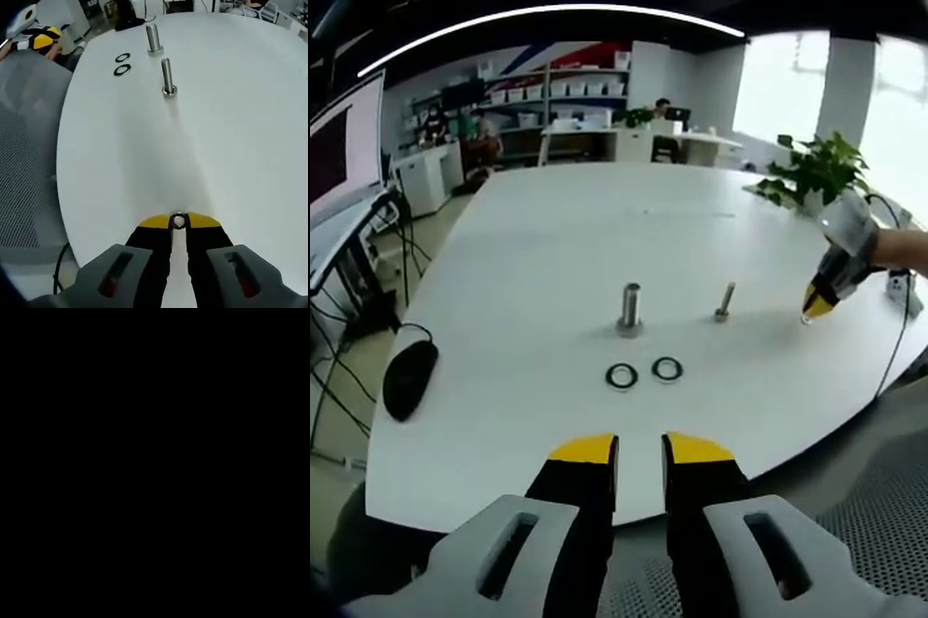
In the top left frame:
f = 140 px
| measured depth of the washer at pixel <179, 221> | 0.121 m |
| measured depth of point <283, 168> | 0.113 m |
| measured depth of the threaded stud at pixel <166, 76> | 0.142 m |
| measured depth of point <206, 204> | 0.128 m |
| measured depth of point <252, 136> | 0.135 m |
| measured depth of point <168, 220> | 0.091 m |
